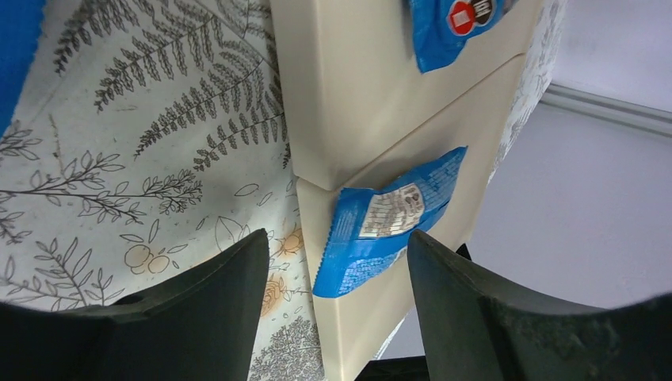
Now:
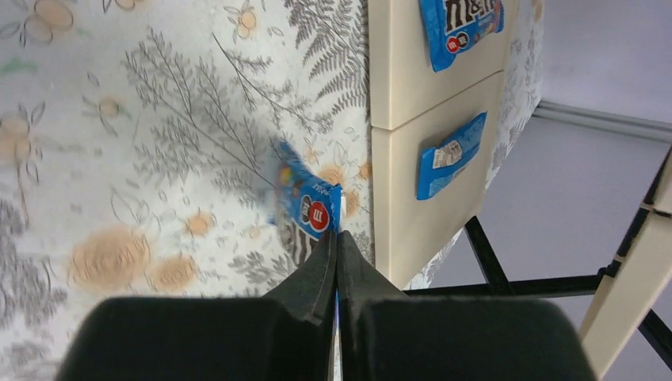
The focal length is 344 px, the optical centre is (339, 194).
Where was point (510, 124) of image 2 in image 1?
[514, 118]
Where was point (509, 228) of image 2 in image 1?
[502, 245]
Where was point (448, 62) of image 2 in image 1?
[450, 53]
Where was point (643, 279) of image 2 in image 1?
out of view
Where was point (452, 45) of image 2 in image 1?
[461, 19]
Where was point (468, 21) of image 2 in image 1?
out of view
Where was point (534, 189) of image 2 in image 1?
[534, 196]
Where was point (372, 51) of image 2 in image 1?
[280, 29]
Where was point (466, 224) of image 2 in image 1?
hidden
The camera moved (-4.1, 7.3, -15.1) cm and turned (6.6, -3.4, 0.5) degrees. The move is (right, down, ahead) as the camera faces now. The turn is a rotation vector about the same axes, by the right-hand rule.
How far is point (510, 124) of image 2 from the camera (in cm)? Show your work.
Match in image 1: (514, 118)
Lens distortion: small
With the camera's turn undone = (514, 118) rotated by (-6.6, 3.4, -0.5) degrees = (536, 155)
Disparity in y = 155 − 124 = 31 px
Pixels from centre = 155 − 194 = -39 px
Depth = (focal length × move down − pixels from centre × move ahead) / disparity = (344 × 7.3 − (-39) × (-15.1)) / 31 = (2511.2 − 588.9) / 31 = 1922.3 / 31 = 62.0 cm
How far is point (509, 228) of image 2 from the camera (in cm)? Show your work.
Match in image 1: (502, 245)
Lens distortion: small
With the camera's turn undone = (502, 245) rotated by (-6.6, 3.4, -0.5) degrees = (533, 287)
Disparity in y = 287 − 228 = 59 px
Pixels from centre = 287 − 194 = 93 px
Depth = (focal length × move down − pixels from centre × move ahead) / disparity = (344 × 7.3 − 93 × (-15.1)) / 59 = (2511.2 − (-1404.3)) / 59 = 3915.5 / 59 = 66.4 cm
